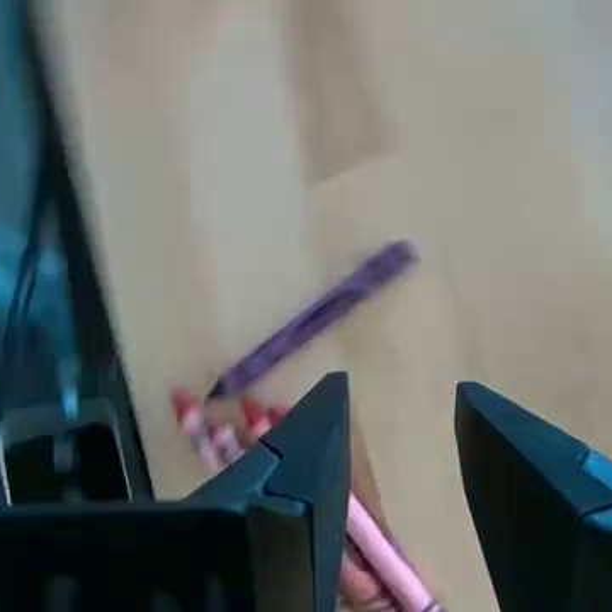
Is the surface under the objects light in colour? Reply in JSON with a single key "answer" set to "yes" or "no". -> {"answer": "yes"}
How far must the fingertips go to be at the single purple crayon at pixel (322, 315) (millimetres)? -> 81
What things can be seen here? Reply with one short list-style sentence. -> A purple crayon, several pink and red crayon-like sticks, a light wooden surface, and dark gripper jaws.
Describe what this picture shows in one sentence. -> A dark two-jawed gripper is held over a light wooden surface where a purple crayon lies beside a cluster of pink and red crayon-like sticks.
